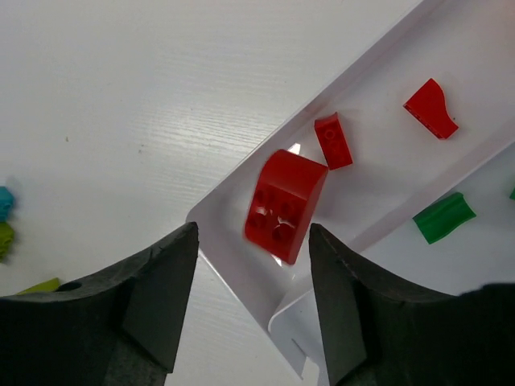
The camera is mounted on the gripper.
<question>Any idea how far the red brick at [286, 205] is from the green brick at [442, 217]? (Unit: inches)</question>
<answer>3.9in</answer>
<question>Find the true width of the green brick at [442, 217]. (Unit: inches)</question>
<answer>0.7in</answer>
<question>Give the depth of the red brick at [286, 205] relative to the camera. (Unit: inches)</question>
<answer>6.7in</answer>
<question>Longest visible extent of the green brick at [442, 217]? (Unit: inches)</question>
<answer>1.3in</answer>
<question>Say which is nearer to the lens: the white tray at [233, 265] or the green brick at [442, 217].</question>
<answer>the green brick</answer>
